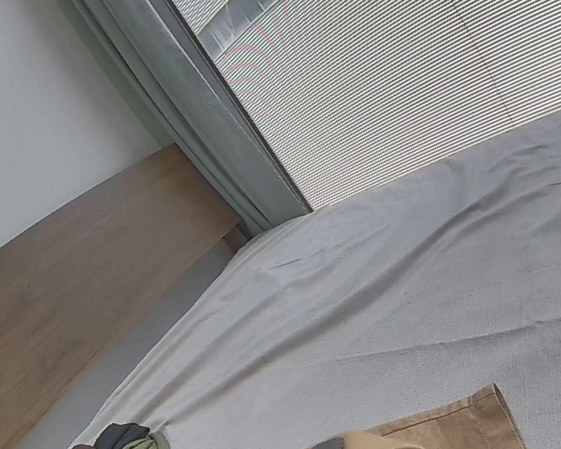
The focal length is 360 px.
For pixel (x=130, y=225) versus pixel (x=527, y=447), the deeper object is pixel (x=130, y=225).
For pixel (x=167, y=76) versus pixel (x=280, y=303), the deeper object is pixel (x=167, y=76).
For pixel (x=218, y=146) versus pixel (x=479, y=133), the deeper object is pixel (x=218, y=146).
